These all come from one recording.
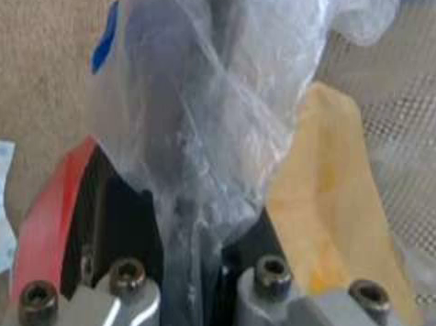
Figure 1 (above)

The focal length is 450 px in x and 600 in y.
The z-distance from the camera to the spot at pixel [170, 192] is 0.105 metres.
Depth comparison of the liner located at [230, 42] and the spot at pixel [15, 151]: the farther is the spot at pixel [15, 151].
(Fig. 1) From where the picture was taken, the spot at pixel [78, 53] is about 0.414 metres away.
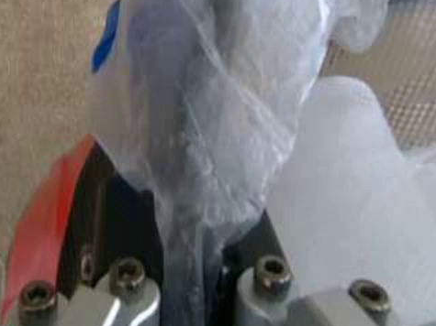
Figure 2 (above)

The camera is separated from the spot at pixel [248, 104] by 0.100 metres.
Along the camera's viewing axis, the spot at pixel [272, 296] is 0.093 metres out.
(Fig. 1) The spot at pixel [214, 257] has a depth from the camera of 0.103 metres.
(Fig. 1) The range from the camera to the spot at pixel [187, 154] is 0.104 metres.
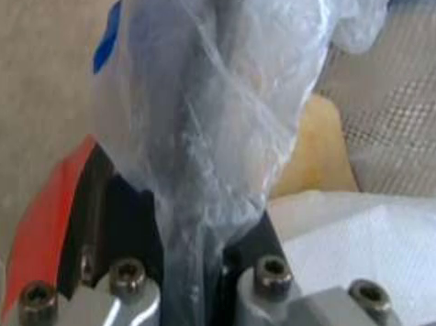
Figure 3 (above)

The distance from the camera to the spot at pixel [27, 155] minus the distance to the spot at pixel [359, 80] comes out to 0.201 metres.
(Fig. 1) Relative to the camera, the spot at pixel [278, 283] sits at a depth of 0.096 metres.
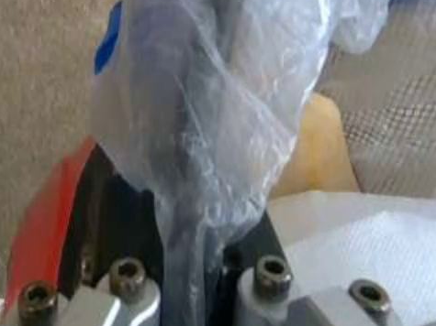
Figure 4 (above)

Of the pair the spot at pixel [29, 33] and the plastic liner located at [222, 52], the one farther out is the spot at pixel [29, 33].
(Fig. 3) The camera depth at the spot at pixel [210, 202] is 0.103 metres.
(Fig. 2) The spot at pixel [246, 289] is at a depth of 0.093 metres.
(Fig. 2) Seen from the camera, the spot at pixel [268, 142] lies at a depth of 0.104 metres.
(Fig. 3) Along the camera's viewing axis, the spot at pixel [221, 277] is 0.099 metres out.
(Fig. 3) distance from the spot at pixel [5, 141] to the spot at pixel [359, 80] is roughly 0.340 metres
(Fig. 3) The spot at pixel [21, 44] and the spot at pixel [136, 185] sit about 0.401 metres from each other.
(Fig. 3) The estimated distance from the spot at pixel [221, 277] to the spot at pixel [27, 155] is 0.388 metres.
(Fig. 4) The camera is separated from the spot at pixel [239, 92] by 0.099 metres.
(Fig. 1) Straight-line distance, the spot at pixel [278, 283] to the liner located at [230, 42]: 0.042 metres.
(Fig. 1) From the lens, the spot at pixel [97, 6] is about 0.431 metres away.
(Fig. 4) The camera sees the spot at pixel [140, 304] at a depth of 0.088 metres.
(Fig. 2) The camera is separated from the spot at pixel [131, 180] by 0.107 metres.
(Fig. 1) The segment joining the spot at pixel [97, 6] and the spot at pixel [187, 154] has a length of 0.364 metres.
